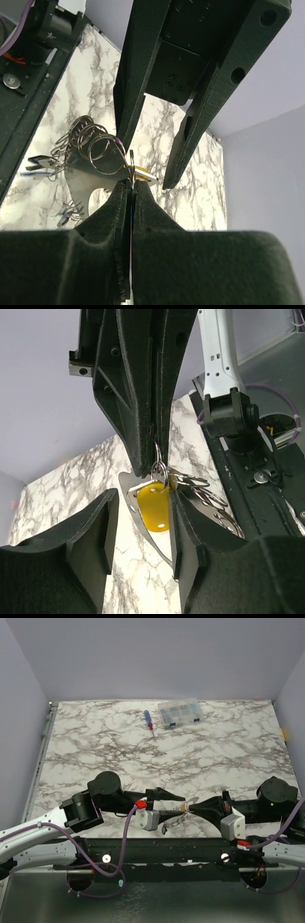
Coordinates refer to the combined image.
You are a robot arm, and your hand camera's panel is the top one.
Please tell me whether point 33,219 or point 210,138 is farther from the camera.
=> point 210,138
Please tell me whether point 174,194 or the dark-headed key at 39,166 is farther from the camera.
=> point 174,194
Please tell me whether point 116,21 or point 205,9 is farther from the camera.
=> point 116,21
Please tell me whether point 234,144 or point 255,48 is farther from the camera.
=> point 234,144
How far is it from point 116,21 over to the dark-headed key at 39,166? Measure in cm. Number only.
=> 50
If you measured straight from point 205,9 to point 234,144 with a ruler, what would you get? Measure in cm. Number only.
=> 96
